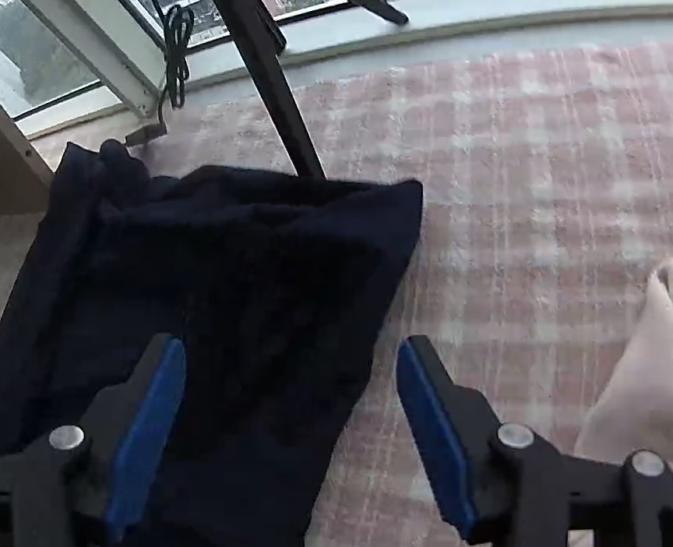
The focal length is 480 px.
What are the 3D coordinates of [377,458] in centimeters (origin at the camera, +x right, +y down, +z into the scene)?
(2.3, 9.7, 23.8)

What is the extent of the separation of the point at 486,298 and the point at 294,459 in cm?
13.3

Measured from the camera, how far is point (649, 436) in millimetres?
168

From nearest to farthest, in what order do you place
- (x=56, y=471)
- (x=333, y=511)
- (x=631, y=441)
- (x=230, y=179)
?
(x=56, y=471)
(x=631, y=441)
(x=333, y=511)
(x=230, y=179)

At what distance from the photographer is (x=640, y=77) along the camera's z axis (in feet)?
0.865

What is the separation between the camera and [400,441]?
23.7cm

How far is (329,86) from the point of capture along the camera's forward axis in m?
0.378

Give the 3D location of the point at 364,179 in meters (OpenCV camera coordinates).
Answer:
(0.019, -0.063, 0.321)

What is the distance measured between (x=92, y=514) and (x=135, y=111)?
47.8 cm

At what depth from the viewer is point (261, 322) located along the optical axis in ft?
0.925

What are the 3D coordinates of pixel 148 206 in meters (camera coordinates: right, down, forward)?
(-0.149, -0.051, 0.357)

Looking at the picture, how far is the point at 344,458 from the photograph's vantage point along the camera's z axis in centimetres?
24.4

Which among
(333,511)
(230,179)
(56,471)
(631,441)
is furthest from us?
(230,179)

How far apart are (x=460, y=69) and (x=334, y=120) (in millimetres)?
106

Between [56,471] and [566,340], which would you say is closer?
[56,471]

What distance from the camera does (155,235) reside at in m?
0.335

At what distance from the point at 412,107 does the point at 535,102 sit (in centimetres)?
9.1

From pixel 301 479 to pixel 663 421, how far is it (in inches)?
7.10

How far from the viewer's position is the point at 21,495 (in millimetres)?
61

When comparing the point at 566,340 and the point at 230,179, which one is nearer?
the point at 566,340

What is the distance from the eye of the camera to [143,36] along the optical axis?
42.4cm

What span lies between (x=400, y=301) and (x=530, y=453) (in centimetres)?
19.3

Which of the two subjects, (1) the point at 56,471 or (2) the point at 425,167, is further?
(2) the point at 425,167
